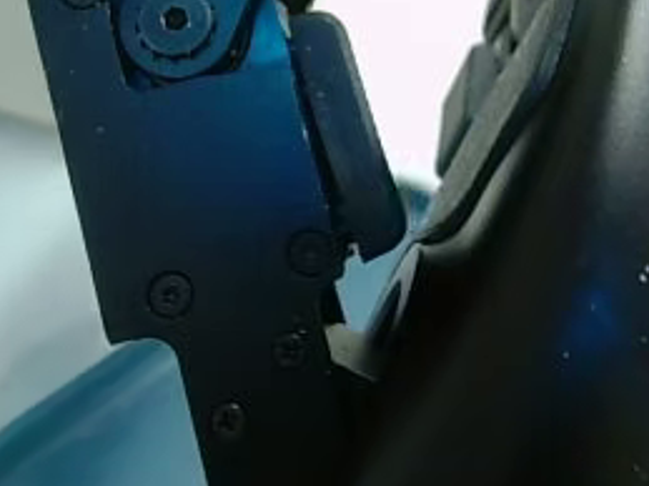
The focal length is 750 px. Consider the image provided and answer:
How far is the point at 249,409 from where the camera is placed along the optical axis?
0.239 feet

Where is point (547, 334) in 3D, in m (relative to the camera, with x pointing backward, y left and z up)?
(-0.057, -0.016, -0.007)

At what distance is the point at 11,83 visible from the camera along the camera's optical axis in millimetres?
199

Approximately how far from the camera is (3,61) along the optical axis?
19.3 cm

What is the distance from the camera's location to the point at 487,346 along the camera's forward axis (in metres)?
0.059

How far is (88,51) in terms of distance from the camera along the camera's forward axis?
0.072 m

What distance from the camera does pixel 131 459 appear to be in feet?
0.630

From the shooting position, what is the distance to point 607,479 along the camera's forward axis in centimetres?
5.5

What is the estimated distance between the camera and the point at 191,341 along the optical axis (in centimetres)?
7.3

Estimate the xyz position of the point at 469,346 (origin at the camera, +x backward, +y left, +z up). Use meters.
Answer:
(-0.060, -0.011, -0.008)

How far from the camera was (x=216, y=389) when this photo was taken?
73 millimetres
